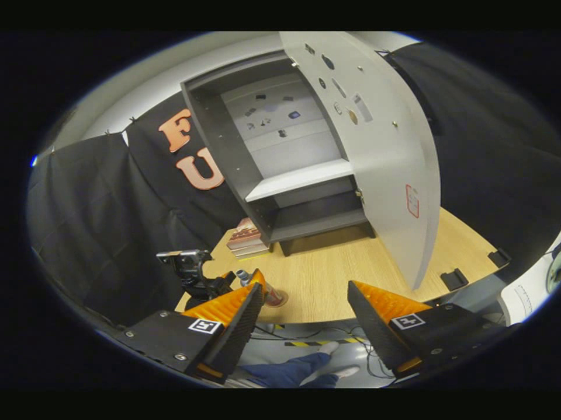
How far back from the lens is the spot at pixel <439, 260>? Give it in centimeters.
35.1 centimeters.
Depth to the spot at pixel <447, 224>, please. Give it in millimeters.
I'd estimate 440 millimeters.
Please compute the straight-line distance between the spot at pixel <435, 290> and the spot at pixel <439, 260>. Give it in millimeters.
My estimate is 130 millimeters.
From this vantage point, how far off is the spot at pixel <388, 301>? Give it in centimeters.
Close to 8.6 centimeters.
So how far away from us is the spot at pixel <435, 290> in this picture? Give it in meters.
0.276 meters from the camera.
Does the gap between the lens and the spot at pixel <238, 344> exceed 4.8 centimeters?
yes
